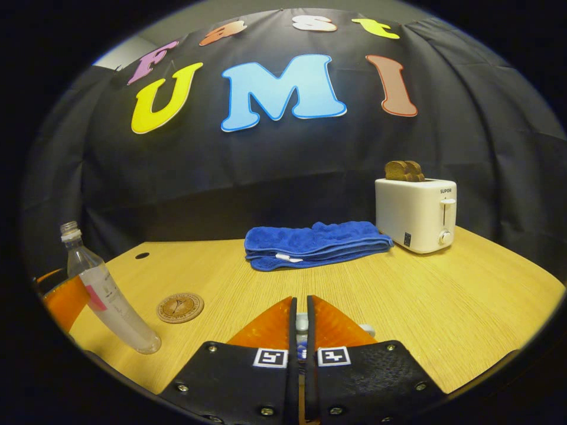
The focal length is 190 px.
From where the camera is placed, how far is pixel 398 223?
371 mm

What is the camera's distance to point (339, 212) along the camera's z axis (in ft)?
1.823

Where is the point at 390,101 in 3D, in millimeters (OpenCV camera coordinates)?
(351, -438, 463)

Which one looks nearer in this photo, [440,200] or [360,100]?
[440,200]

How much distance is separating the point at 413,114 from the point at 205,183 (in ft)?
2.511

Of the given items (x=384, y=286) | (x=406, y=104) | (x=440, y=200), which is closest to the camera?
(x=384, y=286)

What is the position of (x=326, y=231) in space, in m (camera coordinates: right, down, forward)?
(0.114, 0.056, 0.487)

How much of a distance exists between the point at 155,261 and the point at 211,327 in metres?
0.390

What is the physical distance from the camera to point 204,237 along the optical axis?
0.615 m

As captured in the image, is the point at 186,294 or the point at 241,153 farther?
the point at 241,153

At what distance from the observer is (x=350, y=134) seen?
0.497 metres

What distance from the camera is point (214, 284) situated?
0.323 metres

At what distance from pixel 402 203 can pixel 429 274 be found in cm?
18.3

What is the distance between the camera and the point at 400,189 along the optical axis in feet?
1.160

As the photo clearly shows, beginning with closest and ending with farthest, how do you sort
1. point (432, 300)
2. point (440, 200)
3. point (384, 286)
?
point (432, 300) → point (384, 286) → point (440, 200)

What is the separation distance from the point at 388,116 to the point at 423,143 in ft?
0.542

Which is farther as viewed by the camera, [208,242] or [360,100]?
[208,242]

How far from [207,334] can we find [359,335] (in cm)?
20.7

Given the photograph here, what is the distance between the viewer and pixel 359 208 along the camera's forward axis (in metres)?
0.548

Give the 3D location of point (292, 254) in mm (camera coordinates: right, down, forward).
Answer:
(19, 100, 389)

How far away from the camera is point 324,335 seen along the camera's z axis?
0.079 metres

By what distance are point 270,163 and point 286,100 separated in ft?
0.777

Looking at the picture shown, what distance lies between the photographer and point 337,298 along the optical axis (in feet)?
0.791
